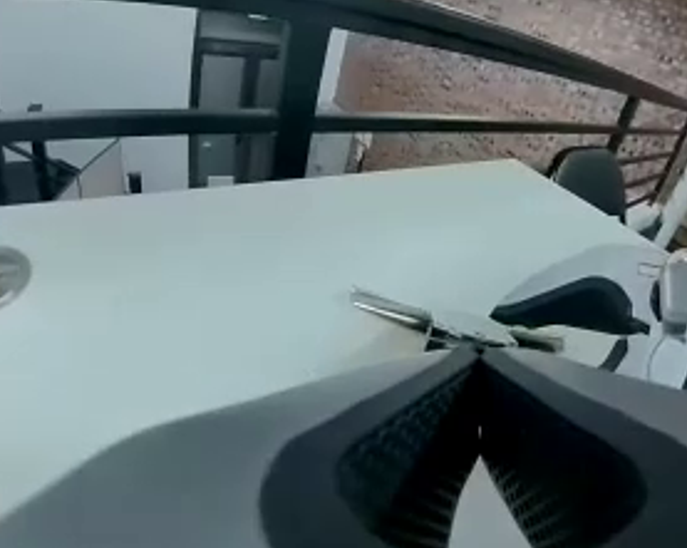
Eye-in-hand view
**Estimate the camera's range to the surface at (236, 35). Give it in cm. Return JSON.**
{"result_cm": 496.4}

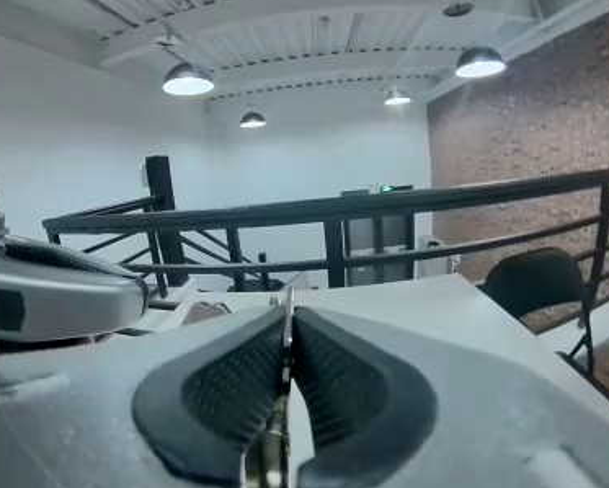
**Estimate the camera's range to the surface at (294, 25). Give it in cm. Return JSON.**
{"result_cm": 243.4}

